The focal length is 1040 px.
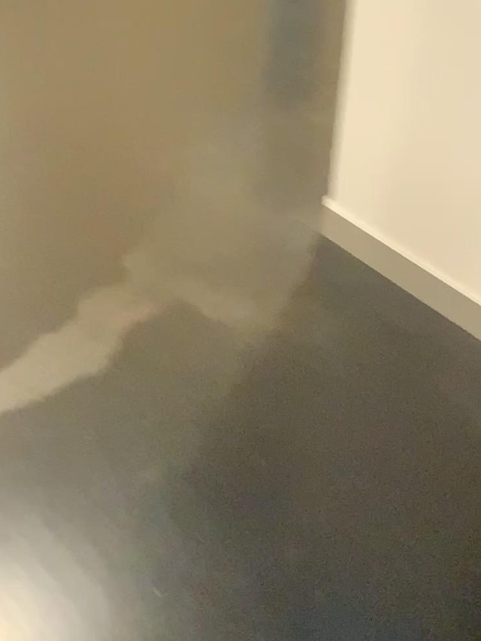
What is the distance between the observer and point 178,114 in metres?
2.95

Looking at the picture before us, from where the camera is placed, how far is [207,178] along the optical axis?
8.73 feet

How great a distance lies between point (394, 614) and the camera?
1.61 metres

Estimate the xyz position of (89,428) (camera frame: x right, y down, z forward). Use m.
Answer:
(-0.28, 0.20, 1.91)

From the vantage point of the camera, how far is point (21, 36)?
3.37m

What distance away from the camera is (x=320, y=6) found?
11.6 ft

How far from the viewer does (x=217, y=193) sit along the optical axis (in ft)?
8.54

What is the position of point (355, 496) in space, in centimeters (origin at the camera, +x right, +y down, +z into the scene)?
(20, 30, 180)

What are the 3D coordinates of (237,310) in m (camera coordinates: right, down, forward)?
(-0.01, -0.02, 2.22)

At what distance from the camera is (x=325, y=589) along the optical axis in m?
1.64

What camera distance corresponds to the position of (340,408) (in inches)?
77.9

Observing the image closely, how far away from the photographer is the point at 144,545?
66.7 inches
